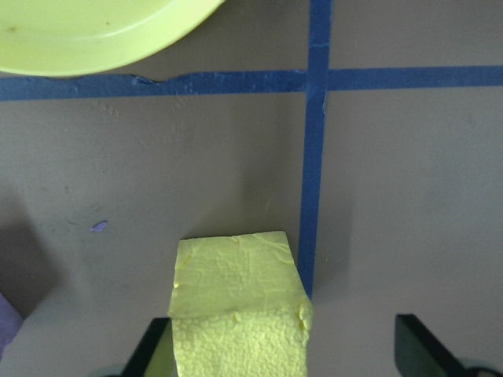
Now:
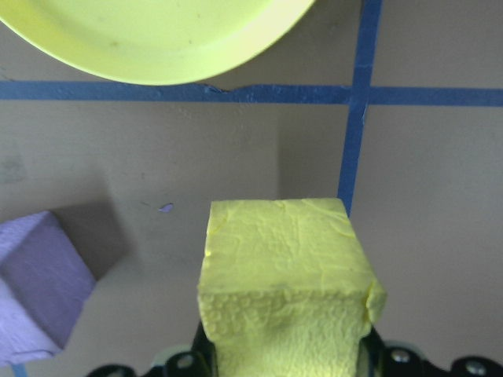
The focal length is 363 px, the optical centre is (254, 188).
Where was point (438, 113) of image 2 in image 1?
[407, 97]
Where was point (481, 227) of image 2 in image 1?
[461, 223]
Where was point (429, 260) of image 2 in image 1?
[408, 264]
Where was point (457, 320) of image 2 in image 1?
[442, 326]
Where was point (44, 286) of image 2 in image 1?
out of view
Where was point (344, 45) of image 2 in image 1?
[295, 21]
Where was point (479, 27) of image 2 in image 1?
out of view
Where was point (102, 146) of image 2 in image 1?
[11, 157]
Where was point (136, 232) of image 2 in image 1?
[66, 258]
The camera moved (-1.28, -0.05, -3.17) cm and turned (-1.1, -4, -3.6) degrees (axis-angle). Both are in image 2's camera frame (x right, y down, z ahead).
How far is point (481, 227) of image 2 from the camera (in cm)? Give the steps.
Match in image 1: (461, 223)
Lens distortion: small
Without the rotation = (461, 223) rotated by (1.1, 4, 3.6) degrees = (493, 232)
Parallax in x = 493 - 481 = 12 px
Pixels from centre = 493 - 254 = 239 px
Depth = (focal length * move right - pixels from centre * move ahead) / parallax = (363 * (-1.28) - 239 * (-3.17)) / 12 = (-464.64 - (-757.63)) / 12 = 292.99 / 12 = 24.4 cm
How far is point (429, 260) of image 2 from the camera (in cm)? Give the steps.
Match in image 1: (408, 264)
Lens distortion: small
Without the rotation = (408, 264) rotated by (1.1, 4, 3.6) degrees = (433, 270)
Parallax in y = 270 - 260 = 10 px
Pixels from centre = 270 - 188 = 82 px
Depth = (focal length * move down - pixels from centre * move ahead) / parallax = (363 * (-0.05) - 82 * (-3.17)) / 10 = (-18.15 - (-259.94)) / 10 = 241.79 / 10 = 24.2 cm
